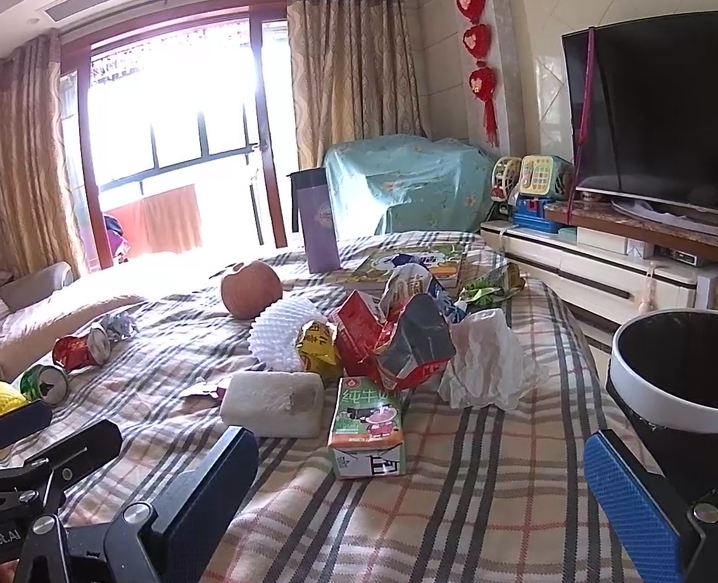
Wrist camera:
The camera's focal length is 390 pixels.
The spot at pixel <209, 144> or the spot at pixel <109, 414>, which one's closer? The spot at pixel <109, 414>.
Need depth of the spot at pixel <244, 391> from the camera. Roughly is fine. 0.30 m.
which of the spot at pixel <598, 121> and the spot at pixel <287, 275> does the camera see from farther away The spot at pixel <598, 121>.
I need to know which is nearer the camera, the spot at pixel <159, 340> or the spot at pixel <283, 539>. The spot at pixel <283, 539>.
